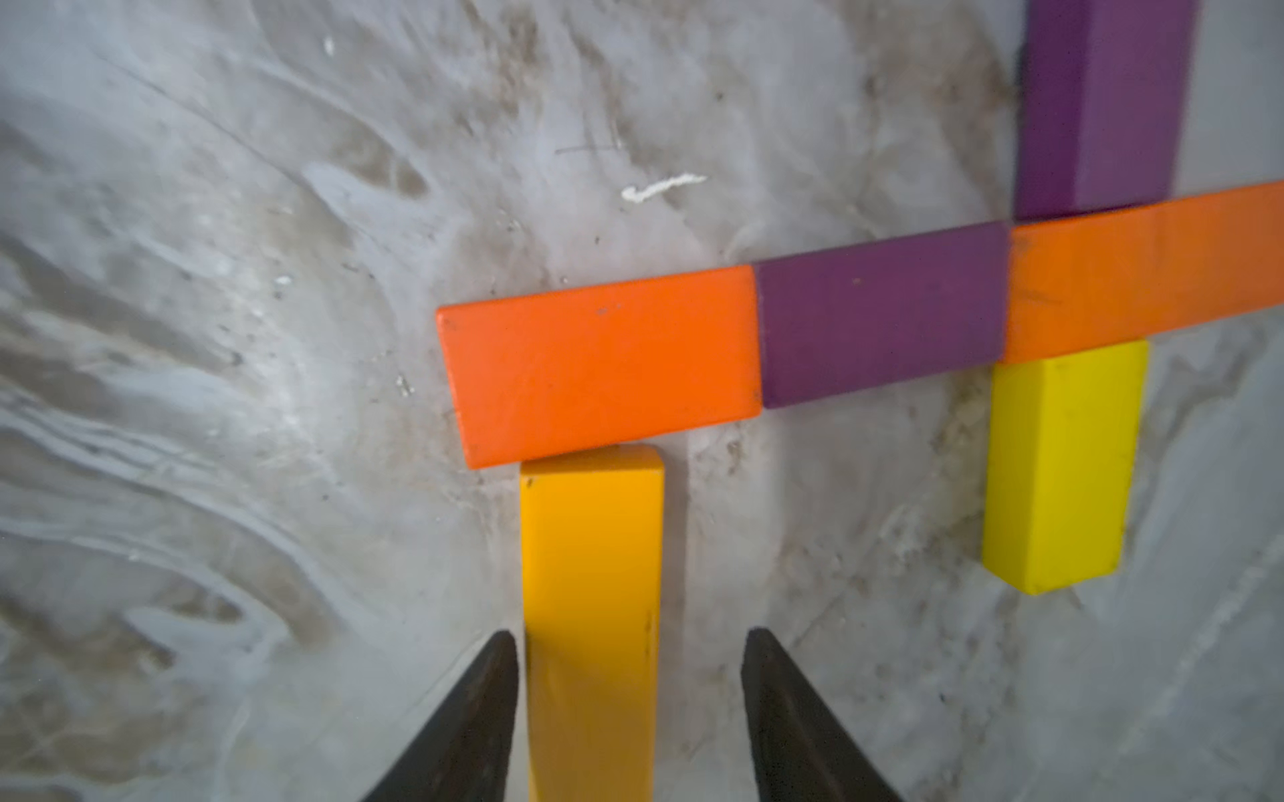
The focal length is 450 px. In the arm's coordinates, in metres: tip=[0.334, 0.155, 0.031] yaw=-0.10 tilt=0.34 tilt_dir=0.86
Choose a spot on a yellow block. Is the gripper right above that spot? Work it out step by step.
Yellow block: pixel (1062, 465)
Going straight down, the gripper lands at: (632, 640)
Error right in the image ≈ 0.109 m
Error up in the image ≈ 0.031 m
Image right, in the arm's axes = (cos(yaw), sin(yaw)) = (cos(-0.10), sin(-0.10)) = (0.995, -0.100)
Image up, in the arm's axes = (-sin(yaw), cos(yaw)) = (0.100, 0.995)
Move = error right * image right + error up * image up = 0.109 * (0.995, -0.100) + 0.031 * (0.100, 0.995) = (0.112, 0.020) m
New position = tip + move = (0.334, 0.155) + (0.112, 0.020) = (0.446, 0.175) m
Distance to move = sqrt(0.112^2 + 0.020^2) = 0.114 m
Lined up (within 0.02 m)? 0.114 >= 0.02, so no
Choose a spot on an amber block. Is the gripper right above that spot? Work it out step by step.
Amber block: pixel (590, 589)
Going straight down, the gripper lands at: (632, 640)
Error right in the image ≈ -0.009 m
Error up in the image ≈ 0.012 m
Image right, in the arm's axes = (cos(yaw), sin(yaw)) = (cos(-0.10), sin(-0.10)) = (0.995, -0.100)
Image up, in the arm's axes = (-sin(yaw), cos(yaw)) = (0.100, 0.995)
Move = error right * image right + error up * image up = -0.009 * (0.995, -0.100) + 0.012 * (0.100, 0.995) = (-0.008, 0.013) m
New position = tip + move = (0.334, 0.155) + (-0.008, 0.013) = (0.326, 0.168) m
Distance to move = sqrt((-0.008)^2 + 0.013^2) = 0.015 m
Lined up (within 0.02 m)? 0.015 < 0.02, so yes
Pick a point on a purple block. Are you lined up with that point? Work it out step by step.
Purple block: pixel (1105, 96)
Going straight down, the gripper lands at: (632, 640)
Error right in the image ≈ 0.098 m
Error up in the image ≈ 0.107 m
Image right, in the arm's axes = (cos(yaw), sin(yaw)) = (cos(-0.10), sin(-0.10)) = (0.995, -0.100)
Image up, in the arm's axes = (-sin(yaw), cos(yaw)) = (0.100, 0.995)
Move = error right * image right + error up * image up = 0.098 * (0.995, -0.100) + 0.107 * (0.100, 0.995) = (0.108, 0.097) m
New position = tip + move = (0.334, 0.155) + (0.108, 0.097) = (0.442, 0.252) m
Distance to move = sqrt(0.108^2 + 0.097^2) = 0.145 m
Lined up (within 0.02 m)? 0.145 >= 0.02, so no
